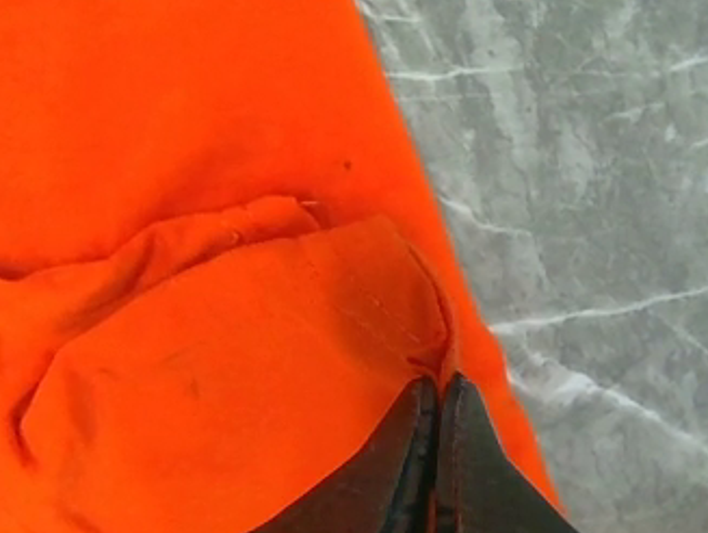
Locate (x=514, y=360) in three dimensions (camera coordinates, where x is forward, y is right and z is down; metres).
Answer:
(0.261, 0.050, 0.029)

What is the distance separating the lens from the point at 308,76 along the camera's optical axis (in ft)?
0.675

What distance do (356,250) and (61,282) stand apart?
0.227ft

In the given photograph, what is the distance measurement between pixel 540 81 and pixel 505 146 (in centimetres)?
1.9

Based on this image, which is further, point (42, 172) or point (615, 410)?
point (615, 410)

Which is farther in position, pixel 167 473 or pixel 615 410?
pixel 615 410

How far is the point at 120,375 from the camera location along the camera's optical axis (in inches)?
8.58

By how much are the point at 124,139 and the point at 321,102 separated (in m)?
0.046

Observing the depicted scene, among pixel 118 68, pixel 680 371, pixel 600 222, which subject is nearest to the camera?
pixel 118 68

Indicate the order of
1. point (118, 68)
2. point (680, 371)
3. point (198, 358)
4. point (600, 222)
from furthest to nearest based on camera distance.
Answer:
point (680, 371), point (600, 222), point (198, 358), point (118, 68)

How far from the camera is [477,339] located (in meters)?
0.248

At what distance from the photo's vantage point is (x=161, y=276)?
0.217m

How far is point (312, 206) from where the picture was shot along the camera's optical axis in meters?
0.219

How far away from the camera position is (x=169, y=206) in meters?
0.214

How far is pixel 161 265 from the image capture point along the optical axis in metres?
0.216

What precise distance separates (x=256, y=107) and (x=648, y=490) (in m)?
0.198

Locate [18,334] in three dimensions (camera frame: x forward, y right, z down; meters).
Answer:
(0.210, -0.078, 0.016)

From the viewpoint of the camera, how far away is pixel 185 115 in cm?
20.5

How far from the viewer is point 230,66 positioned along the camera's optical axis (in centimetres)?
20.1

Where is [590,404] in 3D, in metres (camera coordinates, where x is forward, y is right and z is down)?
(0.274, 0.078, 0.046)

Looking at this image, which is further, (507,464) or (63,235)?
(63,235)

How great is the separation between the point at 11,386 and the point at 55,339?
0.015 meters

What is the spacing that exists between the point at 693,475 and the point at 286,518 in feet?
0.832
